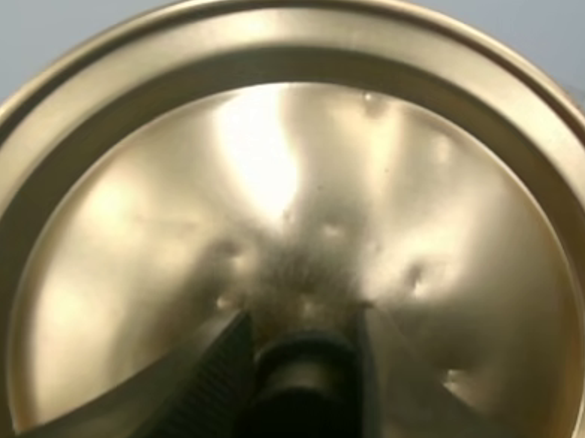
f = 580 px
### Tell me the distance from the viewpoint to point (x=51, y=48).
Approx. 29.9 centimeters

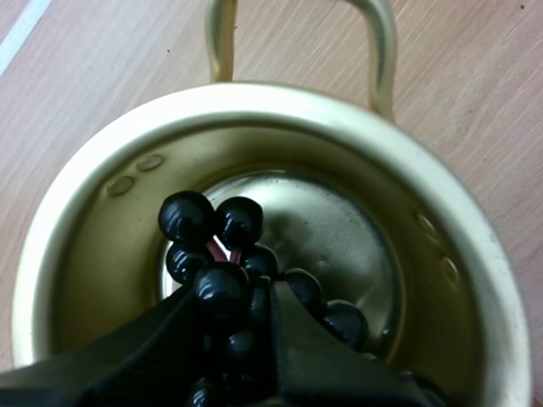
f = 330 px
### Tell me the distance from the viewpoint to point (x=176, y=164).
Approx. 12.9 centimeters

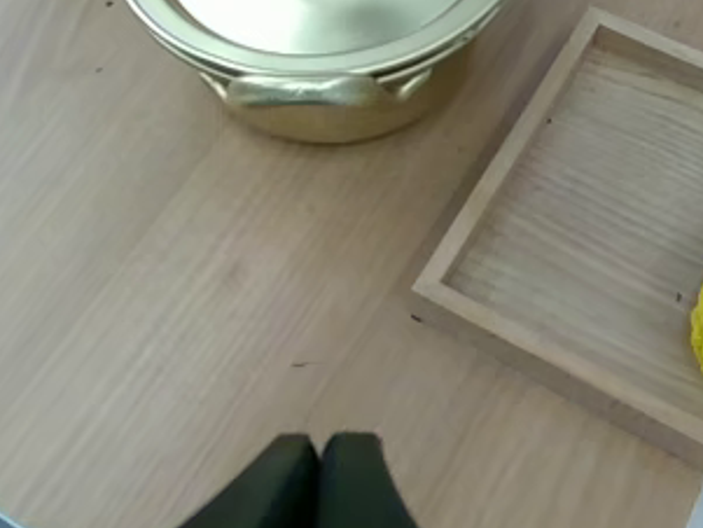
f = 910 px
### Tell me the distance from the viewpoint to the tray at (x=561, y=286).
Approx. 35.4 centimeters

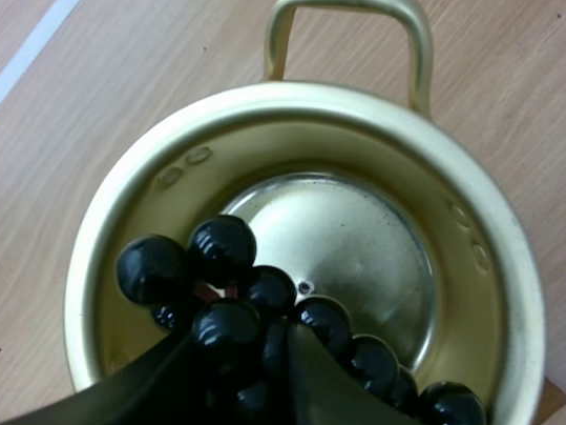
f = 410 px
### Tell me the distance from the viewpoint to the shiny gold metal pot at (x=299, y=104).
Approx. 13.4 centimeters

